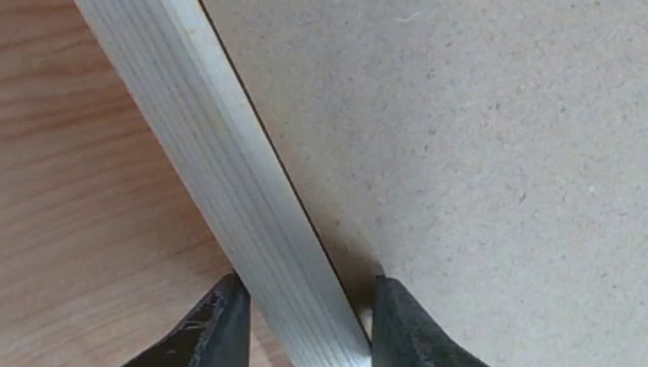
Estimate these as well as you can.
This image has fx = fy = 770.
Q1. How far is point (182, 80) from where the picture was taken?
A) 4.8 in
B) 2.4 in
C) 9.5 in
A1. A

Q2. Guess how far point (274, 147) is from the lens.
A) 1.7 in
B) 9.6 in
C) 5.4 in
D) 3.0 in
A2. C

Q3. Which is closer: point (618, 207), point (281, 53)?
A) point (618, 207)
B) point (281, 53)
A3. B

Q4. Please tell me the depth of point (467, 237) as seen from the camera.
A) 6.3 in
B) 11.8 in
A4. A

